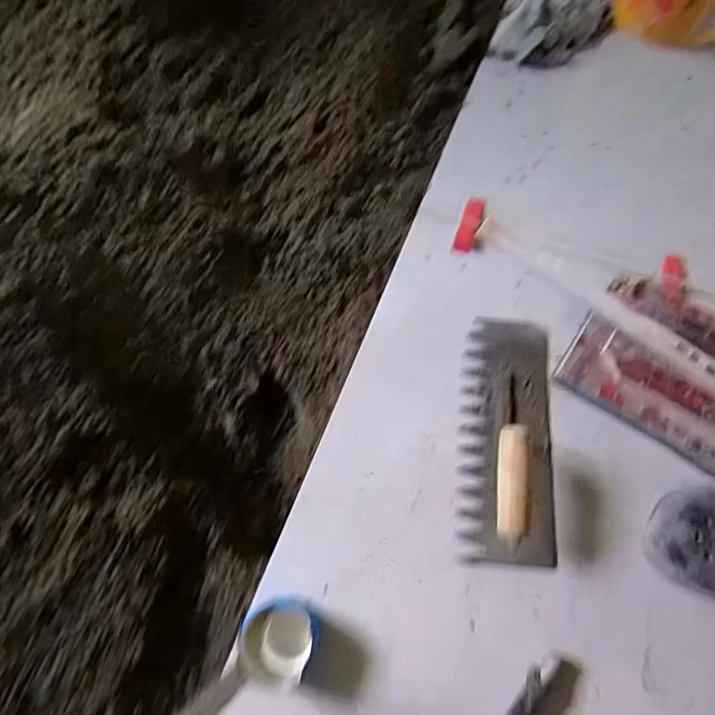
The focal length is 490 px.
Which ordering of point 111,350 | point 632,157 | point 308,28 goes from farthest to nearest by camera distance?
point 308,28 > point 632,157 > point 111,350

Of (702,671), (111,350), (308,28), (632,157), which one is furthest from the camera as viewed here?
(308,28)

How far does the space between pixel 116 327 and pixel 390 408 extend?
35.2 centimetres

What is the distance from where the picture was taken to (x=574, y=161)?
0.684 meters

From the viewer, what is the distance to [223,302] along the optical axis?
0.645 meters

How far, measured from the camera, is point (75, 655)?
19.37 inches

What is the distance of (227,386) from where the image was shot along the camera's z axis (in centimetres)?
63.3

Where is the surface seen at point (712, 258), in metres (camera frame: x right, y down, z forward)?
(0.454, -0.127, 0.620)

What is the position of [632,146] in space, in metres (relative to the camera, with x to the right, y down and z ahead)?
(0.388, -0.297, 0.686)

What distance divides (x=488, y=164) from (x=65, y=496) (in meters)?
0.666

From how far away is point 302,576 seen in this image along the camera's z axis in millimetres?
529

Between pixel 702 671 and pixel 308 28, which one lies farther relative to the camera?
pixel 308 28

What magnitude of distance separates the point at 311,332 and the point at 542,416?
30.5 cm

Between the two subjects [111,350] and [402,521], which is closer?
[402,521]

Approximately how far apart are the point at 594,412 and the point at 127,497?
1.732 feet

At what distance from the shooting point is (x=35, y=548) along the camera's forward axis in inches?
20.14

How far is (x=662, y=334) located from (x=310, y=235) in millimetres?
440

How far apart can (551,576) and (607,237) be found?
16.80 inches

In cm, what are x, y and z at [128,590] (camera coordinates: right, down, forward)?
(-23.4, 23.7, 50.7)

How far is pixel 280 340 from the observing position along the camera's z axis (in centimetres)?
65.1

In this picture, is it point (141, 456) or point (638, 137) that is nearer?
point (141, 456)

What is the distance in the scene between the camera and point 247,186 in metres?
0.711

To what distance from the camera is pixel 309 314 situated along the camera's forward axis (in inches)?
25.74
